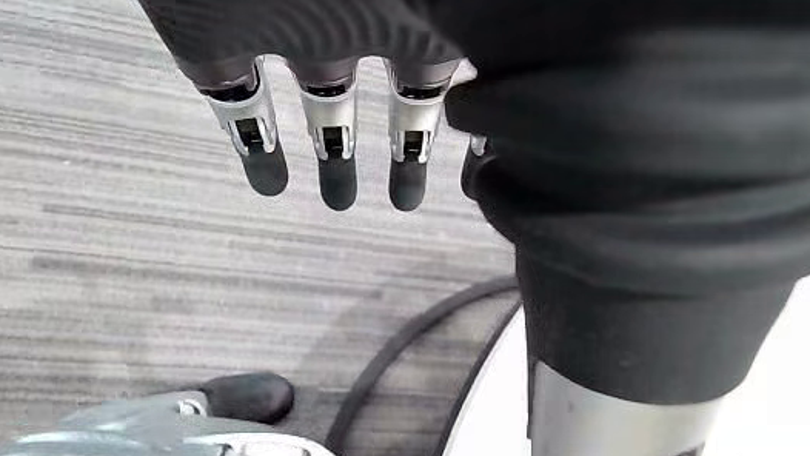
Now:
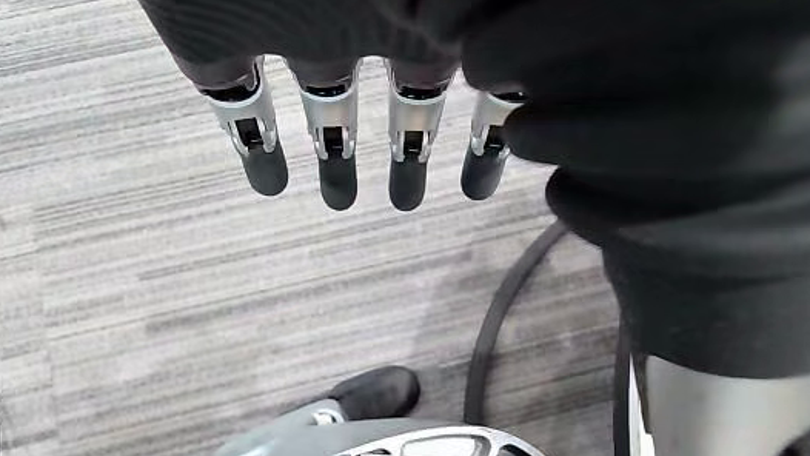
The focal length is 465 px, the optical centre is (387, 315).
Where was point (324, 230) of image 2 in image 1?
[251, 225]
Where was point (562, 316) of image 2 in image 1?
[442, 376]
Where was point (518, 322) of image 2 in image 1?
[402, 370]
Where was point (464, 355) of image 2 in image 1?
[344, 385]
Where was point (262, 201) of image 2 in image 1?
[204, 177]
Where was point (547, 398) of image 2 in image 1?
[406, 446]
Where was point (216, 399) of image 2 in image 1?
[82, 355]
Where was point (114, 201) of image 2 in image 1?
[44, 122]
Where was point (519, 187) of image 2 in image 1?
[443, 249]
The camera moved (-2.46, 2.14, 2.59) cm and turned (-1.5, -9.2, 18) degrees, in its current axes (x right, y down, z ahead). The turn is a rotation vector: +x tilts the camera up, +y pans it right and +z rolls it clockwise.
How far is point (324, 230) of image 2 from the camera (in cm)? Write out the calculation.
Match in image 1: (251, 225)
Lens distortion: small
Corrected for the turn = (251, 225) rotated by (1.5, 9.2, -18) degrees = (305, 250)
Shift in y = 250 - 230 = 20 px
Pixels from centre = 250 - 315 = -65 px
Depth = (focal length × move down - pixels from centre × move ahead) / shift = (465 × 2.14 - (-65) × 2.59) / 20 = (995.1 - (-168.35)) / 20 = 1163.45 / 20 = 58.2 cm
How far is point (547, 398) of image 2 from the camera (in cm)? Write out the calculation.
Match in image 1: (406, 446)
Lens distortion: small
Corrected for the turn = (406, 446) rotated by (1.5, 9.2, -18) degrees = (519, 412)
Shift in x = 519 - 547 = -28 px
Pixels from centre = 519 - 387 = 132 px
Depth = (focal length × move right - pixels from centre × move ahead) / shift = (465 × (-2.46) - 132 × 2.59) / (-28) = (-1143.9 - 341.88) / (-28) = -1485.78 / (-28) = 53.1 cm
